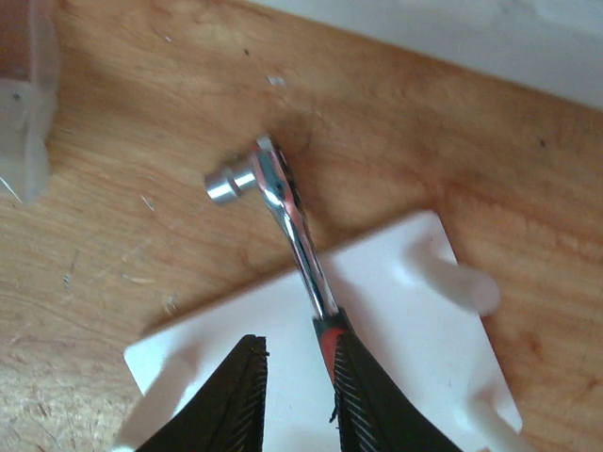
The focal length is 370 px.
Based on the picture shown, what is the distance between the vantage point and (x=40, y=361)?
0.179 m

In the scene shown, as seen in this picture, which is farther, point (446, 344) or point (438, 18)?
point (446, 344)

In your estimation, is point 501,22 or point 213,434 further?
point 501,22

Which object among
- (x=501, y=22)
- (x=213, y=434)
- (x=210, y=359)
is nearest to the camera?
(x=213, y=434)

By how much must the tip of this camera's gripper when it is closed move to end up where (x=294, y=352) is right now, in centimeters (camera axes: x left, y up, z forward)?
(0.3, -2.7, 7.5)

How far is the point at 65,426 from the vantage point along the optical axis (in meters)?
0.182

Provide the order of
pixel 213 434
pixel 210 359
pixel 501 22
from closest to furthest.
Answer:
pixel 213 434 < pixel 501 22 < pixel 210 359

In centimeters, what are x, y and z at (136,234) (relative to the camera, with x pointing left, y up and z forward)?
(7.9, -0.5, 17.8)

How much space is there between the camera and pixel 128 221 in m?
0.178

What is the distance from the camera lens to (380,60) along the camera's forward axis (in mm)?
179

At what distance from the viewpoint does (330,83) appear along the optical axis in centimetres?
17.9

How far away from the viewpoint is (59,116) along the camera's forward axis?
6.82 inches

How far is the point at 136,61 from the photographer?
173 mm

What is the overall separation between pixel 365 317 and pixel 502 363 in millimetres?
86

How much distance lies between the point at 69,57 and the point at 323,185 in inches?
5.32

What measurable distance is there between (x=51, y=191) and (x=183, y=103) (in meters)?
0.077

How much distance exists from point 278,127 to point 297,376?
0.391 feet

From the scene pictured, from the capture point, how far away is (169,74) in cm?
17.5

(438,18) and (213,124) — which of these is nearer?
(438,18)

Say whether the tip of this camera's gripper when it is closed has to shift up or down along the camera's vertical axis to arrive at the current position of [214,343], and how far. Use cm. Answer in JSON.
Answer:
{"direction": "down", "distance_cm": 2.2}

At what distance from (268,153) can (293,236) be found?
3.7cm

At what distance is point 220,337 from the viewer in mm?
169

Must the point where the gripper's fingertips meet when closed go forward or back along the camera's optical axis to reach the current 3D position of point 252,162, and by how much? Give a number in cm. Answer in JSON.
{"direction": "forward", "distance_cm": 6.2}

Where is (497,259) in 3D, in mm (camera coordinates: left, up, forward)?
(-104, -18, 189)

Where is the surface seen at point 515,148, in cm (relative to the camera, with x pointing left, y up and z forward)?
(-11.1, 3.9, 18.6)

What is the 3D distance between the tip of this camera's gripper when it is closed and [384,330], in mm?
89

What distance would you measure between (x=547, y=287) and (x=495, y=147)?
0.261 feet
